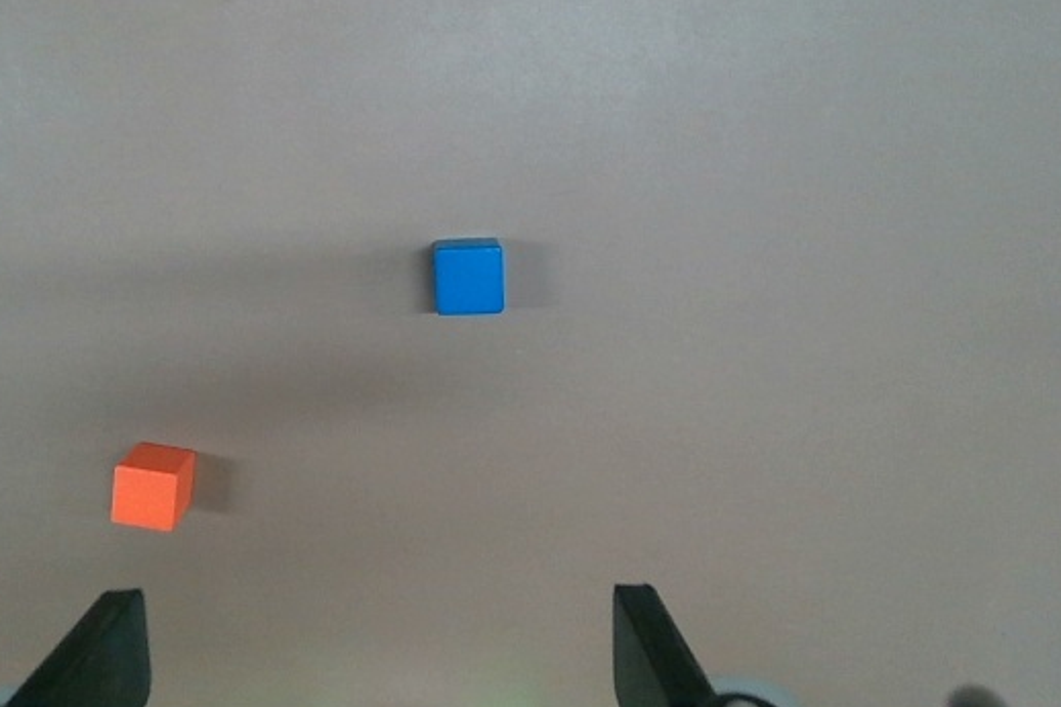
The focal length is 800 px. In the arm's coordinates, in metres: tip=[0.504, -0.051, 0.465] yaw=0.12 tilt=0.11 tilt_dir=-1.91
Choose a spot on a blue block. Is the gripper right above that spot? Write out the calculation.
Blue block: at (465, 265)
Where the gripper would land: (440, 267)
Gap right in the image ~ 0.018 m
Gap up in the image ~ 0.002 m
Image right, in the arm's axes = (cos(yaw), sin(yaw)) = (cos(0.12), sin(0.12)) = (0.993, 0.120)
Image up, in the arm's axes = (-sin(yaw), cos(yaw)) = (-0.120, 0.993)
Move = gap right * image right + gap up * image up = 0.018 * (0.993, 0.120) + 0.002 * (-0.120, 0.993) = (0.018, 0.004) m
New position = tip + move = (0.504, -0.051) + (0.018, 0.004) = (0.522, -0.047) m
Length of the move = sqrt(0.018**2 + 0.004**2) = 0.018 m
Lined up (within 0.02 m)? 0.018 < 0.02, so yes
